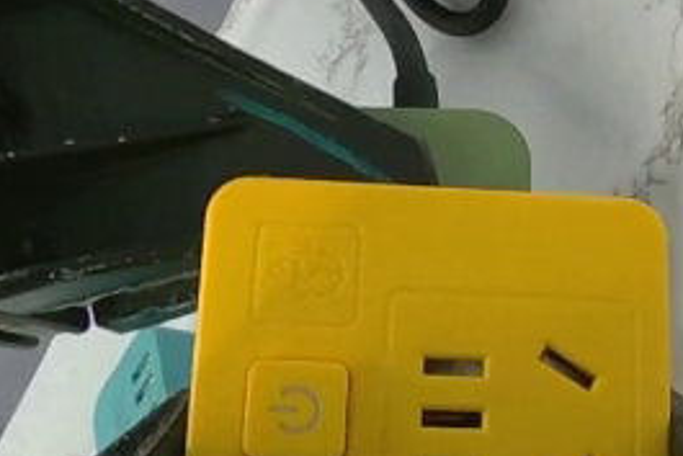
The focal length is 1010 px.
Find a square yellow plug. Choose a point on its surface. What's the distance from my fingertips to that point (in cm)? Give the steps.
Where the fingertips would meet: at (431, 411), depth ≈ 14.9 cm
Square yellow plug: at (434, 369), depth ≈ 12.3 cm
Forward = object depth - fingertip depth = 12.3 - 14.9 = -2.6 cm
Right of the fingertips ≈ 0.1 cm
Down from the fingertips ≈ -0.9 cm
Total distance = √(forward² + right² + down²) = √((-2.6)² + 0.1² + (-0.9)²) = 2.8 cm
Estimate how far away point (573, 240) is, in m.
0.127
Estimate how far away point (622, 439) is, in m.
0.122
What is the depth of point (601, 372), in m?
0.123
